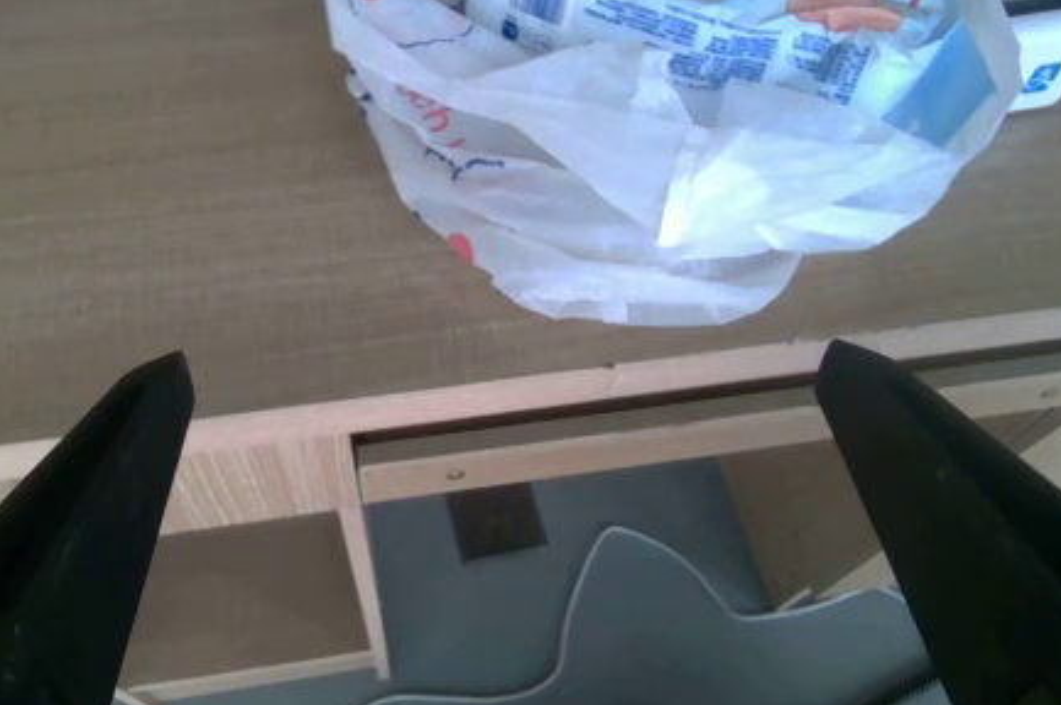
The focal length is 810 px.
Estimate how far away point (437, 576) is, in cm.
102.0
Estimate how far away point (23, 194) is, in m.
0.402
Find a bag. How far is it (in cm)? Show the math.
Pixel: (635, 194)
Endpoints: (378, 139), (988, 139)
Apparent size = 988 - 378 = 610 px
Physical size: about 26.1 cm
Distance from the camera = focal length * physical size / apparent size = 810 * 26.1 / 610 = 34.7 cm
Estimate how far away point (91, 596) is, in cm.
9.3
